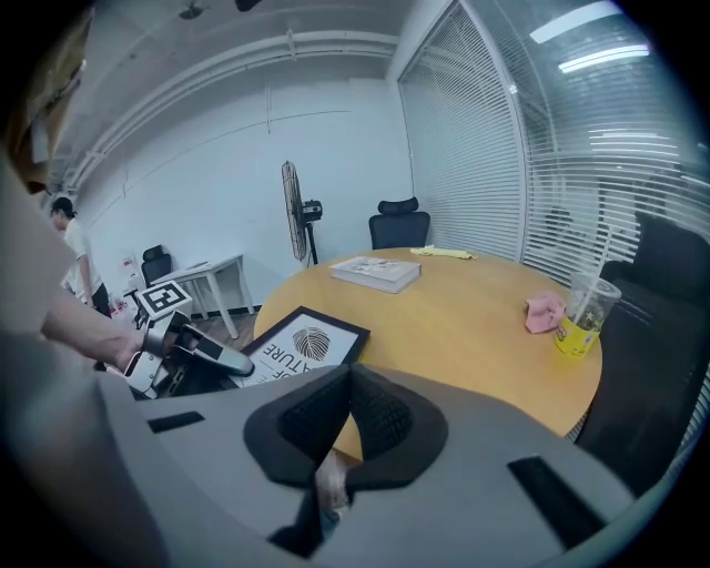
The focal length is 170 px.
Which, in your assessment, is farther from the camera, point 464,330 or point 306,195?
point 306,195

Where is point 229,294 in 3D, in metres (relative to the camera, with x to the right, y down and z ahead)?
(-1.551, 0.177, 1.808)

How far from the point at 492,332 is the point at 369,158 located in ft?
5.975

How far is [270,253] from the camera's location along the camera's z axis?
1737 mm

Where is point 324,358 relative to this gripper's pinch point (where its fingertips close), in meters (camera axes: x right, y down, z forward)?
(-0.036, 0.063, 0.126)

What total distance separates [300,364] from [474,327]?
0.310 metres

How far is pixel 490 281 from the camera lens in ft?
1.425

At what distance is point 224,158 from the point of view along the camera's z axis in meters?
1.321

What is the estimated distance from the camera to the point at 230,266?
170.2 cm

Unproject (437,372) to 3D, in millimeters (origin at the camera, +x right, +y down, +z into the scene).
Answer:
(117, 128, 203)

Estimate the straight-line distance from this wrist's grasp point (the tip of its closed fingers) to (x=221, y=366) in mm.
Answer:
173

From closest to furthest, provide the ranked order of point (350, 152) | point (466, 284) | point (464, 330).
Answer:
point (464, 330) < point (466, 284) < point (350, 152)

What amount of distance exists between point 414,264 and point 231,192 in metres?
2.009

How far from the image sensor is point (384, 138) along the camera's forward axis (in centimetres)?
140.4

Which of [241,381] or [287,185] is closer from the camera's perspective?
[241,381]

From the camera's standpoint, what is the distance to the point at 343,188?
1.585 m

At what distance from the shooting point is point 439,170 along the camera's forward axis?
1020mm

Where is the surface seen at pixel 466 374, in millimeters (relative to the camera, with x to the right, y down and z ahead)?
(155, 130, 188)

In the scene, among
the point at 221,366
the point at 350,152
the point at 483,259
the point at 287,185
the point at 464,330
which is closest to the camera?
the point at 221,366

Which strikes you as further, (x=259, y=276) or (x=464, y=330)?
(x=259, y=276)

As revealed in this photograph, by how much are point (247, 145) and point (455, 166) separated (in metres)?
1.971

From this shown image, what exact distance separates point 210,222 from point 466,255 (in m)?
2.385

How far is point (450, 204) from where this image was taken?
3.310 feet

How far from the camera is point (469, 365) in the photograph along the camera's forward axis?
20.0 cm

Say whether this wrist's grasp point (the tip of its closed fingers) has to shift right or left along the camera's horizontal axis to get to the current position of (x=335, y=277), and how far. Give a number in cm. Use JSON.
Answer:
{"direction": "left", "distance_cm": 5.7}

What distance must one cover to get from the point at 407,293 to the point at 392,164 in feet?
5.290

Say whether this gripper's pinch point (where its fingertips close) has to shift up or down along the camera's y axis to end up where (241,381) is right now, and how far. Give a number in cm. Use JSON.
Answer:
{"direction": "down", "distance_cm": 7.6}
